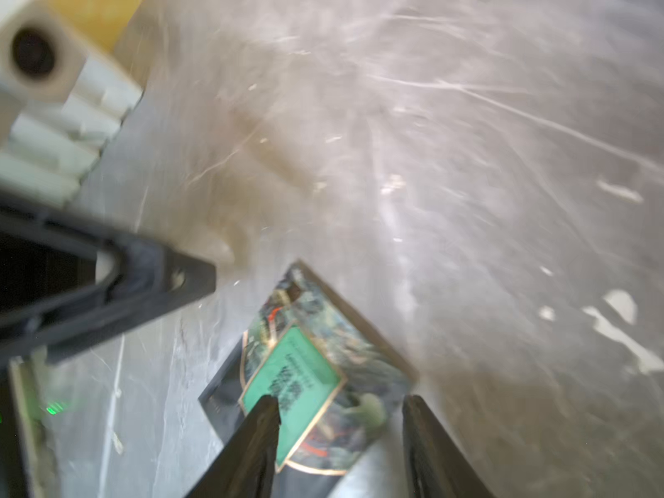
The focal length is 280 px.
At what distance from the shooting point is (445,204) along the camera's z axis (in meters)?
0.128

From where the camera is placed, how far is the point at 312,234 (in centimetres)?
15.5

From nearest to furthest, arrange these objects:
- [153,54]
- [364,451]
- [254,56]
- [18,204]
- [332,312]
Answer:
1. [18,204]
2. [364,451]
3. [332,312]
4. [254,56]
5. [153,54]

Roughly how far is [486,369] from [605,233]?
0.208ft

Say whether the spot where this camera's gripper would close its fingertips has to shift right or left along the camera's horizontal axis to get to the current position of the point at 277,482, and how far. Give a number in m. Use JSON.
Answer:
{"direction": "left", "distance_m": 0.027}

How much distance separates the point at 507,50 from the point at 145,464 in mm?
286

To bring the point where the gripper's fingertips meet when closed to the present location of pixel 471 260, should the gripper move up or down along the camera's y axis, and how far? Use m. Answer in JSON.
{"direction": "up", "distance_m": 0.046}

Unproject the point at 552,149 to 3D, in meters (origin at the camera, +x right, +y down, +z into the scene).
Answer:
(0.092, -0.039, 0.115)

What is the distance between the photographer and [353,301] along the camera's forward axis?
0.135 metres

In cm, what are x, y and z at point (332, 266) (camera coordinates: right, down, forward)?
(0.1, 0.8, 14.5)

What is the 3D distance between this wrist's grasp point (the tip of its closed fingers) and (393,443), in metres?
0.037

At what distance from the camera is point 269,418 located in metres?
0.086

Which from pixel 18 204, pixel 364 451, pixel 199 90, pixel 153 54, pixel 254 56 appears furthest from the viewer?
pixel 153 54

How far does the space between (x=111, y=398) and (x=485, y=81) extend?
11.35 inches

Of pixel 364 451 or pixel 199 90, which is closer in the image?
pixel 364 451

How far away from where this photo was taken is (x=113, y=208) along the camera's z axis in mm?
256

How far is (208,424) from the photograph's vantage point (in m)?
0.153

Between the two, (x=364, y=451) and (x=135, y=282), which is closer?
(x=135, y=282)

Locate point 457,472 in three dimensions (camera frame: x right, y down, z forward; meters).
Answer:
(0.028, 0.047, 0.062)

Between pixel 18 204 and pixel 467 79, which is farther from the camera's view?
pixel 467 79

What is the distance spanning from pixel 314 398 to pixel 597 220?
0.133 m

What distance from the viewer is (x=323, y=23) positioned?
0.195 metres

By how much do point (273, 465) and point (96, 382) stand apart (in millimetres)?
192

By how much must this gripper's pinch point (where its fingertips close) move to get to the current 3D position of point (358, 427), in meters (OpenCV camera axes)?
(0.010, 0.021, 0.025)

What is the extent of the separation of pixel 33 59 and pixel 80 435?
217mm

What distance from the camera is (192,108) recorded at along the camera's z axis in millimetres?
240

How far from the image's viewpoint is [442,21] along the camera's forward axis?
154 mm
